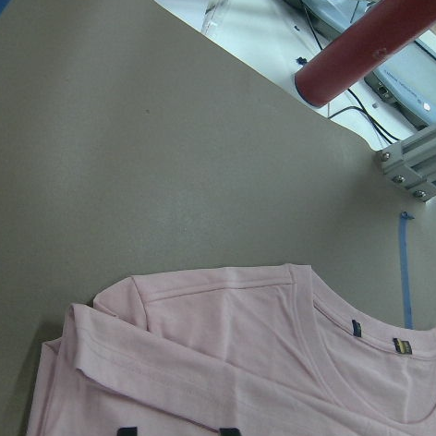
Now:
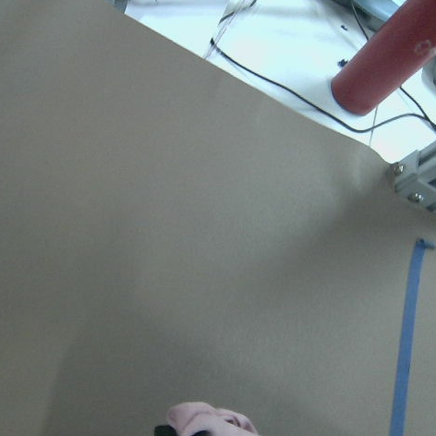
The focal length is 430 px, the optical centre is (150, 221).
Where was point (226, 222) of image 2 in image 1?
[279, 200]
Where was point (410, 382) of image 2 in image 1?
[413, 321]
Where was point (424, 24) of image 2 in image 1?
[383, 33]
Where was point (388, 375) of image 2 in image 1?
[400, 317]
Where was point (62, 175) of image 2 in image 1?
[152, 159]
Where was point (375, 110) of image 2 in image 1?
[329, 103]
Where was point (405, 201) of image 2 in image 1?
[389, 181]
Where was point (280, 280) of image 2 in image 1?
[323, 247]
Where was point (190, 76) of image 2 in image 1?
[228, 69]
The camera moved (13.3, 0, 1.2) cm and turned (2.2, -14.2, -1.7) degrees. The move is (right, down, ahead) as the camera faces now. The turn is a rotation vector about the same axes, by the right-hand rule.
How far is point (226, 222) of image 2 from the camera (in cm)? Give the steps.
Match in image 1: (279, 200)
Lens distortion: small
With the camera's turn undone = (279, 200) rotated by (-2.2, 14.2, 1.7) degrees = (408, 221)
Parallax in x = 408 - 226 = 182 px
Pixels from centre = 408 - 150 = 258 px
Depth = (focal length × move right - pixels from centre × move ahead) / parallax = (430 × 13.3 - 258 × 1.2) / 182 = (5719 - 309.6) / 182 = 5409.4 / 182 = 29.7 cm
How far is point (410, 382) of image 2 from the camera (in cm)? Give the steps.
Match in image 1: (413, 321)
Lens distortion: small
With the camera's turn undone = (413, 321) rotated by (-2.2, 14.2, 1.7) degrees = (590, 374)
Parallax in x = 590 - 410 = 180 px
Pixels from centre = 590 - 150 = 440 px
Depth = (focal length × move right - pixels from centre × move ahead) / parallax = (430 × 13.3 - 440 × 1.2) / 180 = (5719 - 528) / 180 = 5191 / 180 = 28.8 cm
